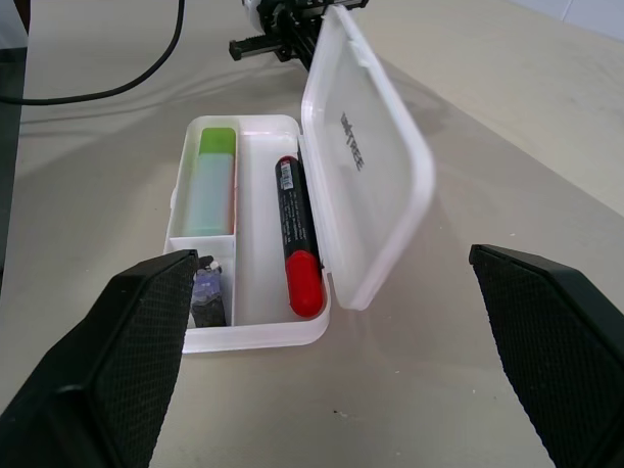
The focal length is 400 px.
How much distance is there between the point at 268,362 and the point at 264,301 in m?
0.040

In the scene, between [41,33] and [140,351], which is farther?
[41,33]

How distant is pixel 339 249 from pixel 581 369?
0.550 feet

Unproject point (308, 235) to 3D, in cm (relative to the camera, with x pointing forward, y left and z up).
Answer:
(24.9, 0.2, -0.1)

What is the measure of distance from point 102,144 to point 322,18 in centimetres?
20.7

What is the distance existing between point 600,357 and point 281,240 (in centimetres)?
23.2

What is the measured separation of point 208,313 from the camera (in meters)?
0.215

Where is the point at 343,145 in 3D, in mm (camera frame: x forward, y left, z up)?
(239, -19, 52)

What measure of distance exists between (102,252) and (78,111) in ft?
0.583

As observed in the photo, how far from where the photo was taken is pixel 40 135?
0.330 m

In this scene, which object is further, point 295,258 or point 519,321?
point 295,258

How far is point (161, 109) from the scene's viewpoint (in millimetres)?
368

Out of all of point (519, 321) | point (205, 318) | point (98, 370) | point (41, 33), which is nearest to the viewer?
point (98, 370)

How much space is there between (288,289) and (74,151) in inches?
8.86

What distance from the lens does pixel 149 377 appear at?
0.234ft

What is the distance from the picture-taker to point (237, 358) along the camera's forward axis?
0.218 meters

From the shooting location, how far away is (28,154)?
0.313 m

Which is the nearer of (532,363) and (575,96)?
(532,363)

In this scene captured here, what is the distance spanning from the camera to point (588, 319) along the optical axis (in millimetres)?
65

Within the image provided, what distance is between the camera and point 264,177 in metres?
0.324

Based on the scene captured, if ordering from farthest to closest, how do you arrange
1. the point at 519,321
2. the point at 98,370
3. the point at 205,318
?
the point at 205,318
the point at 519,321
the point at 98,370

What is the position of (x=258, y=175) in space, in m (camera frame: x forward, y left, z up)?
(0.326, 0.043, 0.047)

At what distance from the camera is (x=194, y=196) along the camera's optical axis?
0.267 m
